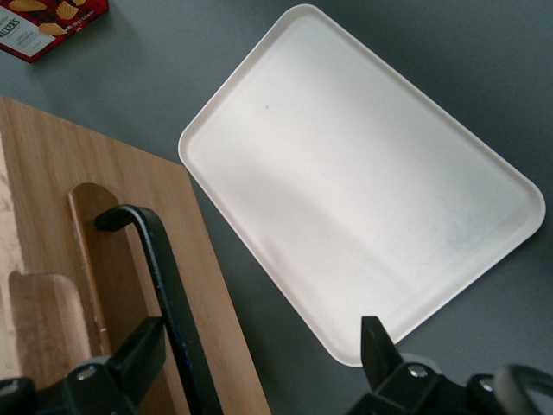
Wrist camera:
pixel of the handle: (168, 285)
